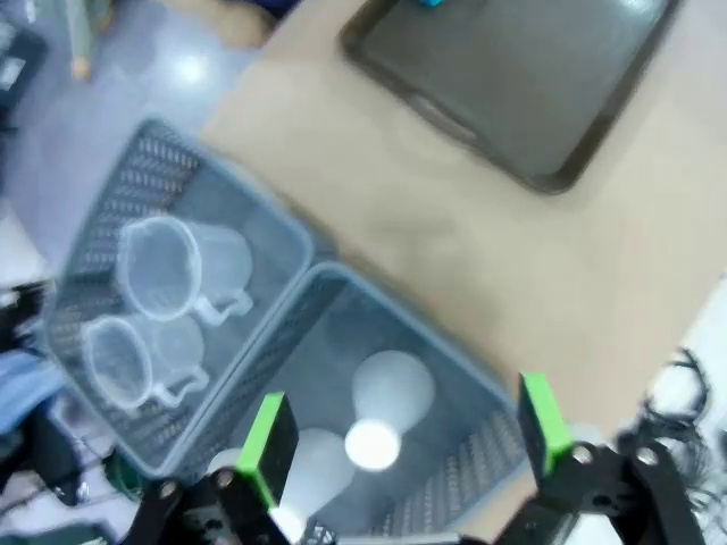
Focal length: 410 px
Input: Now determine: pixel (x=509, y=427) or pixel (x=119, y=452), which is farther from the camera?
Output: Pixel (x=119, y=452), I'd say.
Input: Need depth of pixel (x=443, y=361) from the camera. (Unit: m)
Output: Approximately 0.411 m.
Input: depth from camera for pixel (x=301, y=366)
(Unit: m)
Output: Estimated at 0.440 m.
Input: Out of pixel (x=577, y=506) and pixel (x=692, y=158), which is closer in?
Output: Pixel (x=577, y=506), by the look of it.
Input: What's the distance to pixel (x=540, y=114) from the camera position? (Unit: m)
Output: Maybe 0.379 m.
